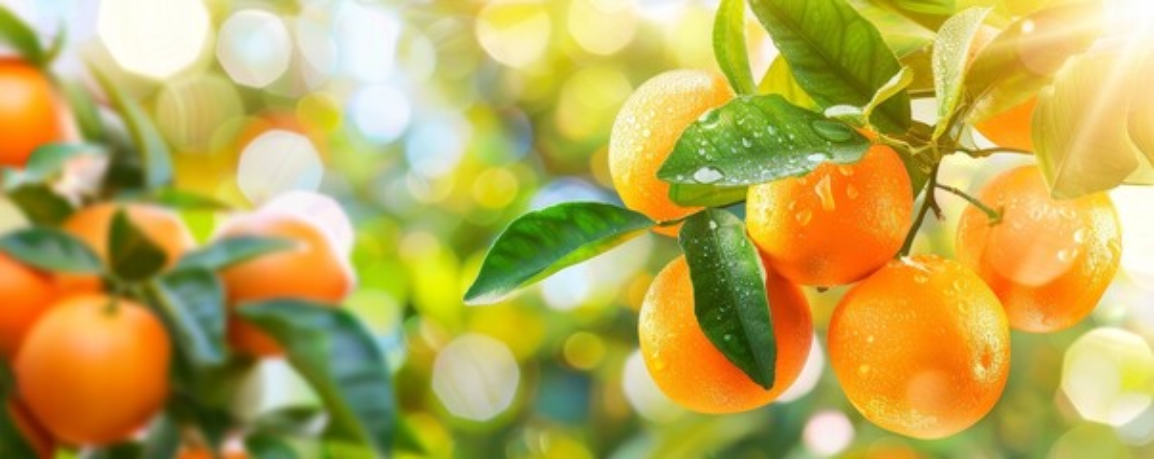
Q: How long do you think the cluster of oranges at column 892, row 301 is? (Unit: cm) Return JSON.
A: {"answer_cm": 19.2}
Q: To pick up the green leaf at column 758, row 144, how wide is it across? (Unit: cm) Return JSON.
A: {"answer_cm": 3.2}
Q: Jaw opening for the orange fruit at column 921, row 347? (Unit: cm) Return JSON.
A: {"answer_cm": 7.1}
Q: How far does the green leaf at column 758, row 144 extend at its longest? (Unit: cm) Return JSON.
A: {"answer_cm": 7.3}
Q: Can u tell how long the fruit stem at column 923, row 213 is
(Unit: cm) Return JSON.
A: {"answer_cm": 3.9}
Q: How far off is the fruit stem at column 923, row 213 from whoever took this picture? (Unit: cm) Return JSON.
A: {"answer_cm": 81.7}
